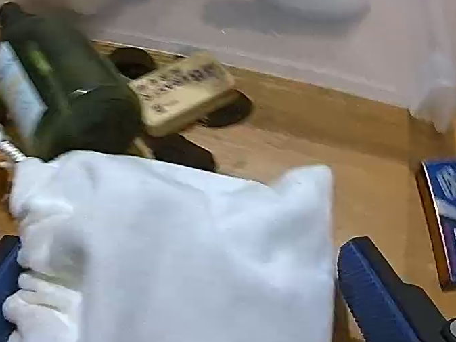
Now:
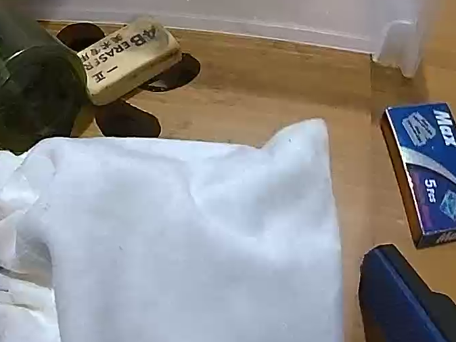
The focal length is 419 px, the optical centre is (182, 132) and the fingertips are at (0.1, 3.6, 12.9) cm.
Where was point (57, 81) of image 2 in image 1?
[122, 116]
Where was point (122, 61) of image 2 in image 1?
[182, 96]
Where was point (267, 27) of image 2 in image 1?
[315, 73]
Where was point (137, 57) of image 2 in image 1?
[197, 93]
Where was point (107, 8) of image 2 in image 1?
[156, 35]
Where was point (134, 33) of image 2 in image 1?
[193, 68]
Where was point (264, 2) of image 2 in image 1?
[312, 47]
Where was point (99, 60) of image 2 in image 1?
[158, 92]
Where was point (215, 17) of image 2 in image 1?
[266, 57]
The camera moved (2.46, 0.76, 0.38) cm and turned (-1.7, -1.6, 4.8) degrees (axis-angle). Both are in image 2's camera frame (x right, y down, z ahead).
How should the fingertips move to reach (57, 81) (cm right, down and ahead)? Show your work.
In image 1: (122, 116)
Lens distortion: small
Corrected for the turn = (122, 116) rotated by (1.7, 1.6, -4.8) degrees = (132, 108)
Parallax in x = 132 − 57 = 75 px
Pixels from centre = 132 − 182 = -50 px
Depth = (focal length × move right − pixels from centre × move ahead) ÷ parallax = (419 × 2.46 − (-50) × 0.38) ÷ 75 = (1030.74 − (-19)) ÷ 75 = 1049.74 ÷ 75 = 14.0 cm
Right of the camera = (x − centre x) × depth ÷ focal length = (57 − 182) × 14.0 ÷ 419 = -4.2 cm
Down from the camera = (y − centre y) × depth ÷ focal length = (81 − 132) × 14.0 ÷ 419 = -1.7 cm
From the fingertips = (right, down, depth) − fingertips = (-4.2, -1.7, 14.0) − (0.1, 3.6, 12.9) = (-4.3, -5.3, 1.1) cm
Is that point where the fingertips would close? no
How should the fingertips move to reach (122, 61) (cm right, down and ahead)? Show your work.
In image 1: (182, 96)
Lens distortion: small
Corrected for the turn = (182, 96) rotated by (1.7, 1.6, -4.8) degrees = (190, 83)
Parallax in x = 190 − 122 = 68 px
Pixels from centre = 190 − 182 = 8 px
Depth = (focal length × move right − pixels from centre × move ahead) ÷ parallax = (419 × 2.46 − 8 × 0.38) ÷ 68 = (1030.74 − 3.04) ÷ 68 = 1027.7 ÷ 68 = 15.1 cm
Right of the camera = (x − centre x) × depth ÷ focal length = (122 − 182) × 15.1 ÷ 419 = -2.2 cm
Down from the camera = (y − centre y) × depth ÷ focal length = (61 − 132) × 15.1 ÷ 419 = -2.6 cm
From the fingertips = (right, down, depth) − fingertips = (-2.2, -2.6, 15.1) − (0.1, 3.6, 12.9) = (-2.3, -6.2, 2.2) cm
Is that point where the fingertips would close? no
